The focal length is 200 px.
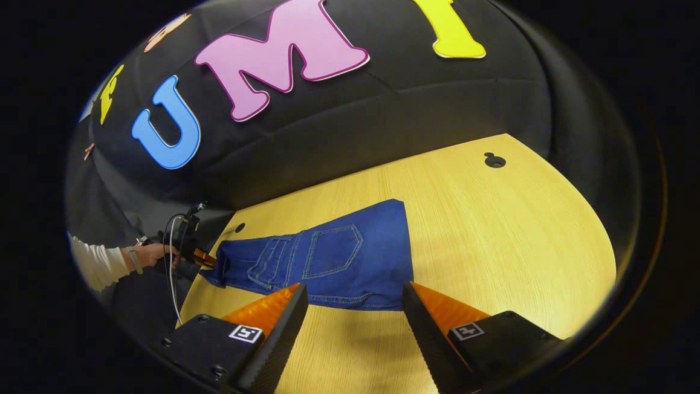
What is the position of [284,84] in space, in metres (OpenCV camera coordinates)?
(-0.141, -0.280, 0.336)

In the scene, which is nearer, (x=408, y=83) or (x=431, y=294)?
(x=431, y=294)

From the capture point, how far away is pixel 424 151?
0.494 metres

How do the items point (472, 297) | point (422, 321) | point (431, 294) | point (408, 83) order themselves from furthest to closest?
point (408, 83) > point (472, 297) > point (431, 294) > point (422, 321)

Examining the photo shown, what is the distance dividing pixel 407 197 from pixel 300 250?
24.9 cm

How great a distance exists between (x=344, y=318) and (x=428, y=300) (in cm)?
18.1

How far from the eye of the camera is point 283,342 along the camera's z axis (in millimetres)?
69

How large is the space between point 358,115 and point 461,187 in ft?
0.937

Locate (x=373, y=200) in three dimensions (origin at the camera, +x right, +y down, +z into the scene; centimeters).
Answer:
(5.4, 0.8, 43.0)

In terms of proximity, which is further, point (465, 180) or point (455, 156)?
point (455, 156)

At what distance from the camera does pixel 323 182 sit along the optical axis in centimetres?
59.4

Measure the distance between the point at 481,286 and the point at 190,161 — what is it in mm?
789

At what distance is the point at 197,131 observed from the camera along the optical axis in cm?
39.1

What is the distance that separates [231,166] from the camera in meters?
0.508

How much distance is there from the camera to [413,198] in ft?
1.244

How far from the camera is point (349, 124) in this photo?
0.427 metres

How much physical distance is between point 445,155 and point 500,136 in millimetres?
212

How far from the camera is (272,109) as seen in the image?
1.257ft

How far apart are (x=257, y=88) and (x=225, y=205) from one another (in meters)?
0.552

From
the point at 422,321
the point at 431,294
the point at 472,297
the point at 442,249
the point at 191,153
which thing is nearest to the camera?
the point at 422,321

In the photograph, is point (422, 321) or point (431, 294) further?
point (431, 294)

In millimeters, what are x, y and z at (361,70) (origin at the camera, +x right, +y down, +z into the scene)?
(23, -297, 319)

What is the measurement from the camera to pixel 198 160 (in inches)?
18.26
